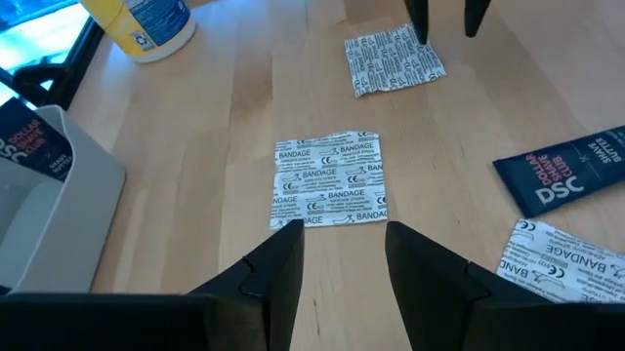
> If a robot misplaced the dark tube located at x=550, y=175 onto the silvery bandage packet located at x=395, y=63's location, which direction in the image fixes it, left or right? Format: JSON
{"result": "right"}
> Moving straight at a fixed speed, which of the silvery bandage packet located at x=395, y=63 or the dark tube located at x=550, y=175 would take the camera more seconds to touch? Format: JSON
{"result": "the silvery bandage packet"}
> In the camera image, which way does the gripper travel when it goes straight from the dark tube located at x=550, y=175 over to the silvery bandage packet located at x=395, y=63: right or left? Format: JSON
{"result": "left"}
